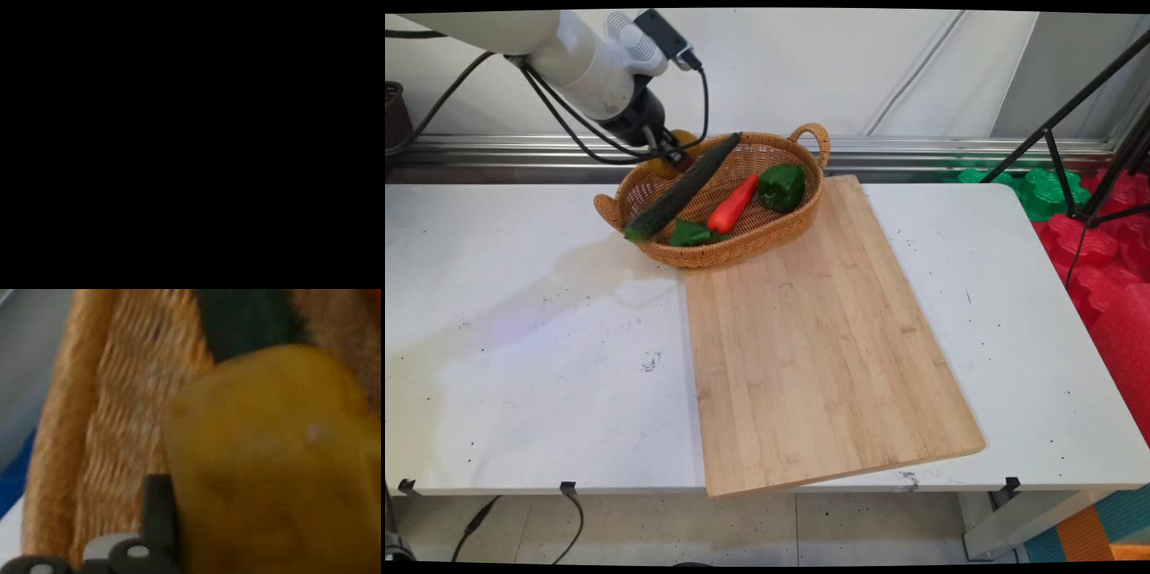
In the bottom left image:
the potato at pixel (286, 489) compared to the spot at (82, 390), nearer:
potato at pixel (286, 489)
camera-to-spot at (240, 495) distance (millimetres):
157
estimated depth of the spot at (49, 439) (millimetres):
311
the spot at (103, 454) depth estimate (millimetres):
334
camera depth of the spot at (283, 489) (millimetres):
156
